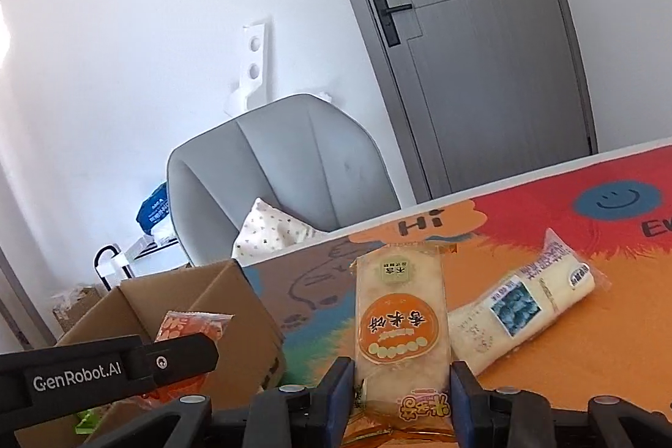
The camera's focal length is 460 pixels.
Would you mind estimating how wide the orange label at (398, 327) is? Give it in inches.
about 1.0 inches
closer one? the long white bread roll packet at (527, 302) / the orange label at (398, 327)
the orange label
